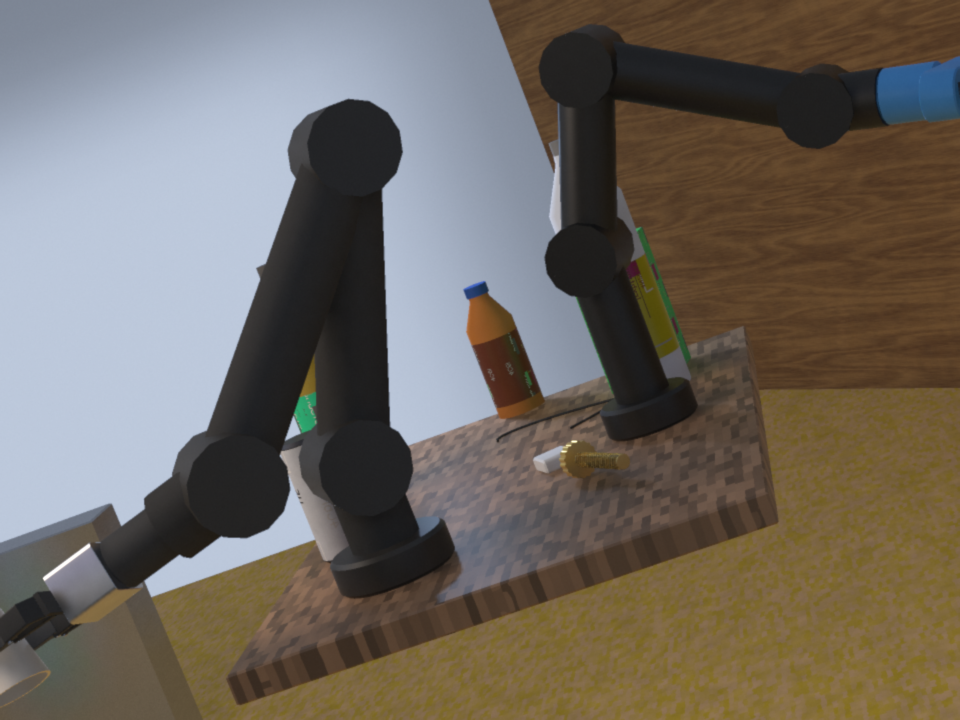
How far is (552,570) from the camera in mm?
1737

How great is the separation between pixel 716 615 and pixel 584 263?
8.595 ft

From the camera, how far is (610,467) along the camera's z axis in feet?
6.383

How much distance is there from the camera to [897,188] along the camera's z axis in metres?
5.620

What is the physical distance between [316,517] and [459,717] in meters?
2.581

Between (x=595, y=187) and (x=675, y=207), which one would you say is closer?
(x=595, y=187)

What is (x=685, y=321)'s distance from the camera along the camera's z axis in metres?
6.982

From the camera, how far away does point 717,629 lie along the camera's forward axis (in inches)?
175.80

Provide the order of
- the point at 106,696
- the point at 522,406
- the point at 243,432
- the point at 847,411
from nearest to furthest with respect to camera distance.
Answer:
the point at 243,432 → the point at 522,406 → the point at 106,696 → the point at 847,411

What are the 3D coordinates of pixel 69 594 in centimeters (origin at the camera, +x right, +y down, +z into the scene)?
(-36.4, 20.8, 177.2)

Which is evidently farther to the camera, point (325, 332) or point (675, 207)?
point (675, 207)

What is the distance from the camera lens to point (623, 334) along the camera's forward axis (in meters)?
2.096

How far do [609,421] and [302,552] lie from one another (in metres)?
4.948

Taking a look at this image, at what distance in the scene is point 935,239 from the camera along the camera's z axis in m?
5.562

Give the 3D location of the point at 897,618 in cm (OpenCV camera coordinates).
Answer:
(85.7, 53.1, 410.1)

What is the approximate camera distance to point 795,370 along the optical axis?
6.478 metres

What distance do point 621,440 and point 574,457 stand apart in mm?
118

